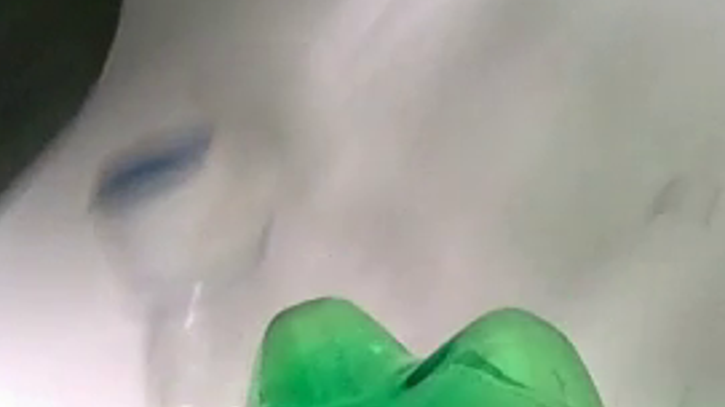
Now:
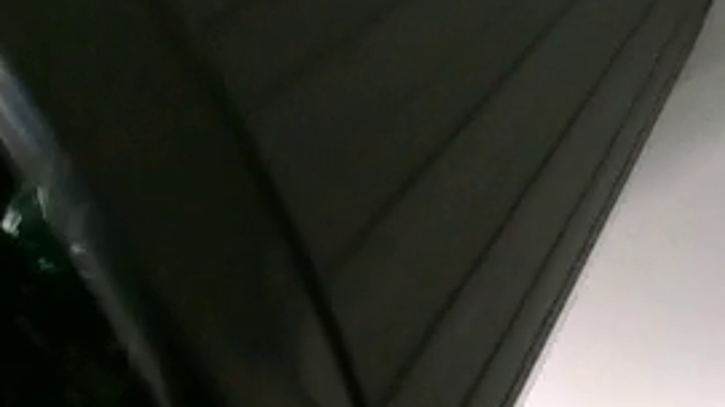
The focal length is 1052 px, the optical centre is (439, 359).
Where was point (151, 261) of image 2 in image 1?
moved
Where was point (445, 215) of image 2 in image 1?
moved
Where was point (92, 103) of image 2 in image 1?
moved
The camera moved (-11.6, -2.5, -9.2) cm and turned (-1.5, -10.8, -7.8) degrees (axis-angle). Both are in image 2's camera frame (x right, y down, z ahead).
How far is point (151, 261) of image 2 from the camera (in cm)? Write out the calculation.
In image 1: it moved, so can't triangulate
Estimated depth: about 6.8 cm
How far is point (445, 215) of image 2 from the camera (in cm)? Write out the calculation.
In image 1: it moved, so can't triangulate
Estimated depth: about 10.9 cm
